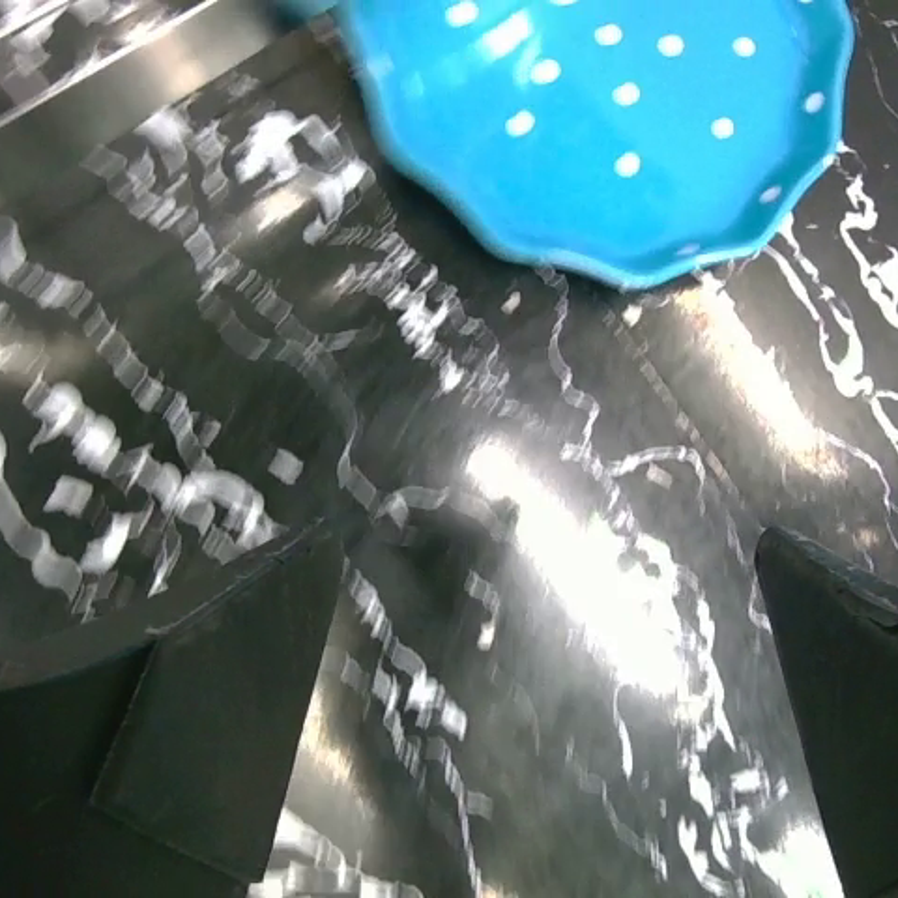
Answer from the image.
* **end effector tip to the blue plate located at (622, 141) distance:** 20 cm
